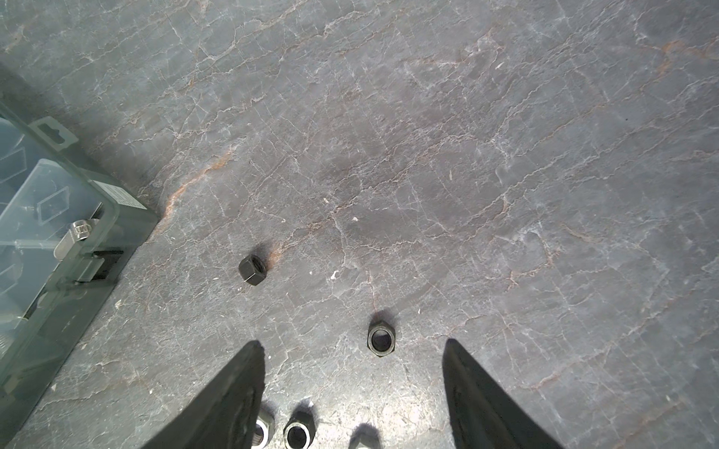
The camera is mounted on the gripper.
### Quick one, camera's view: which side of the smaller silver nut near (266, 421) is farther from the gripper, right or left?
Left

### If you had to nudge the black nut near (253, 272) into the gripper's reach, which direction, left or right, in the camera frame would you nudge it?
Right

